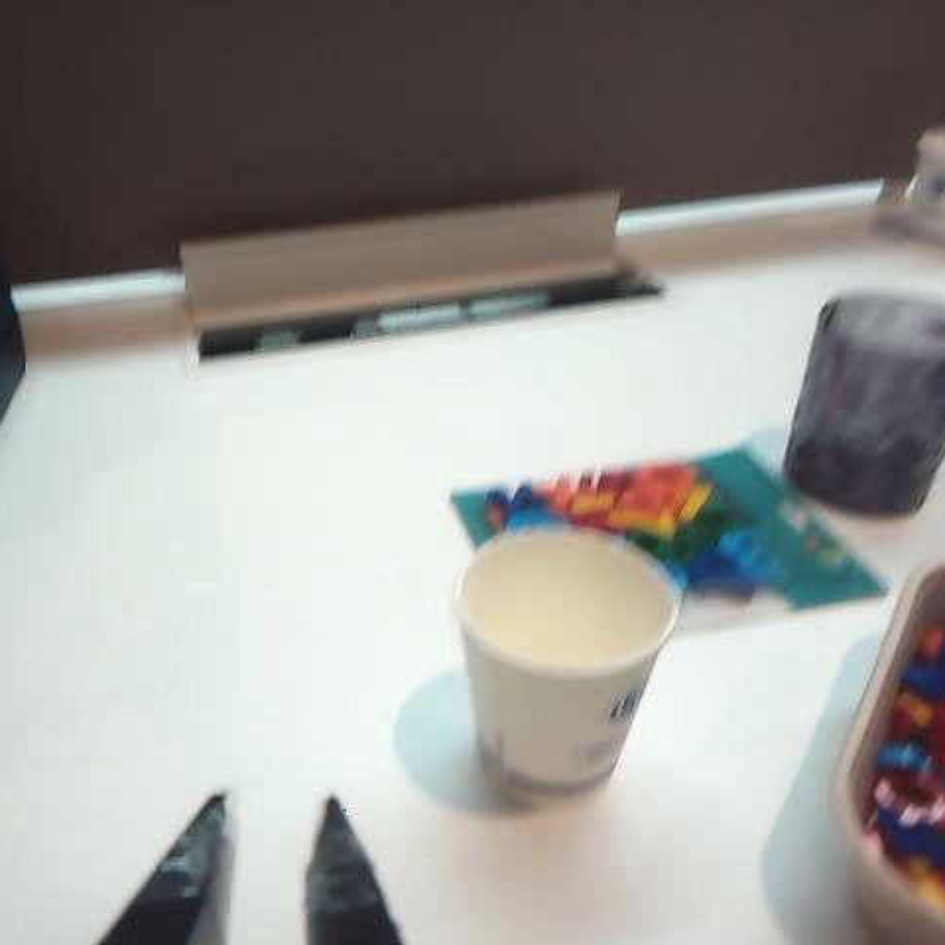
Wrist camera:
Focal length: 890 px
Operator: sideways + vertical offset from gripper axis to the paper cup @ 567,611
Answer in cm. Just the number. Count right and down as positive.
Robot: (+8.9, +13.7)
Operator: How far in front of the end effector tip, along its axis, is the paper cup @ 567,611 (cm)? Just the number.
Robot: 21.6
